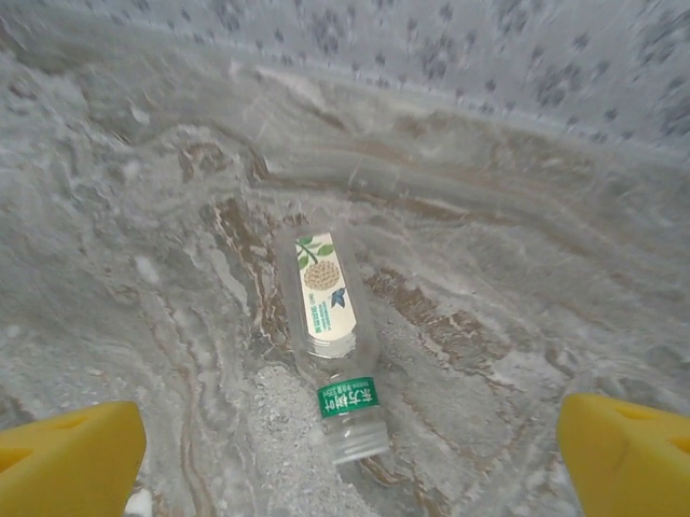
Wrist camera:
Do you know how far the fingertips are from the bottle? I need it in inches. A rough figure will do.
7 inches
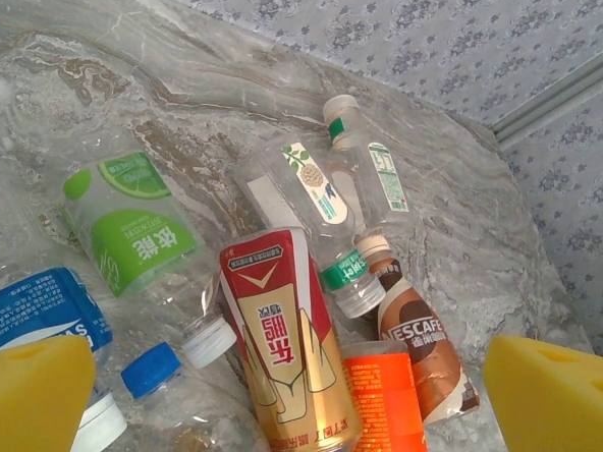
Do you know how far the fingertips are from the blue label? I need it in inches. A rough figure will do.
6 inches
